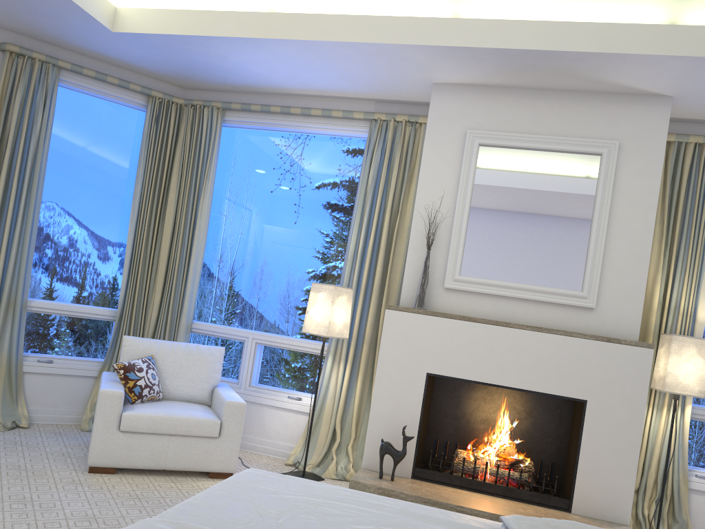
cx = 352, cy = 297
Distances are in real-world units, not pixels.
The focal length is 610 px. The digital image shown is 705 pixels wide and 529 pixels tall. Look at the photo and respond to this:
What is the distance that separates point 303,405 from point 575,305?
1874 millimetres

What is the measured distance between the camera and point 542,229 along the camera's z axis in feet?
11.4

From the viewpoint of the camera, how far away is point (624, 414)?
10.6 feet

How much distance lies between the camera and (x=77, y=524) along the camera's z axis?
257 centimetres

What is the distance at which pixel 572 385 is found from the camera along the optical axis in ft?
10.8

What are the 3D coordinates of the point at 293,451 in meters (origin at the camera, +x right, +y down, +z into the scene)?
(-0.39, 1.03, 4.06)

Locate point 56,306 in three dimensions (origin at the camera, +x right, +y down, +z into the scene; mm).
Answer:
(-2005, 60, 4133)

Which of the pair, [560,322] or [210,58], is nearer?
[560,322]

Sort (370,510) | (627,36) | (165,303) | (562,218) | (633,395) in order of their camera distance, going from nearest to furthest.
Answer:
(370,510)
(627,36)
(633,395)
(562,218)
(165,303)

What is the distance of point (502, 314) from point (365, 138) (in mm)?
1613

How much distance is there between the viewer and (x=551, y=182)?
3.48 meters

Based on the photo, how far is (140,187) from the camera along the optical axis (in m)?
4.34

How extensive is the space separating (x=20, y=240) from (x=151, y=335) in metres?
1.05

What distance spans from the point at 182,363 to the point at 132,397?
0.42 metres

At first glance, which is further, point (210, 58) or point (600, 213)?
point (210, 58)

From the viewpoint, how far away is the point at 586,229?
3.42 m

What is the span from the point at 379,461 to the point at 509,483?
75cm

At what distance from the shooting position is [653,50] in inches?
115

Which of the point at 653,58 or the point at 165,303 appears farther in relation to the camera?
the point at 165,303

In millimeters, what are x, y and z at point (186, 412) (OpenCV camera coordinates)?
(-936, 651, 3433)

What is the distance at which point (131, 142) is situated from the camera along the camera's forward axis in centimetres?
440

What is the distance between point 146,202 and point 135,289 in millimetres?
626

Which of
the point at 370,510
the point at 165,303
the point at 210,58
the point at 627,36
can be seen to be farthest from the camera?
the point at 165,303
